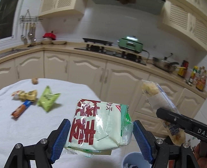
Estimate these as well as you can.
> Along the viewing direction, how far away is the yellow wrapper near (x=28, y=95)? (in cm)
26.7 centimeters
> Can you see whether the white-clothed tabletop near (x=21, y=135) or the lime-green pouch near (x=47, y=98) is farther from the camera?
the lime-green pouch
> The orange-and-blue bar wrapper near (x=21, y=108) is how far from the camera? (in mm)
223 millimeters
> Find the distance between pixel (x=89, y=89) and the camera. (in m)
0.402 meters
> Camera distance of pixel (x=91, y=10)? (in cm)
121.0 centimeters
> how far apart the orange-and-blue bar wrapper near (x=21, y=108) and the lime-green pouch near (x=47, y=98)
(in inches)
3.7 inches
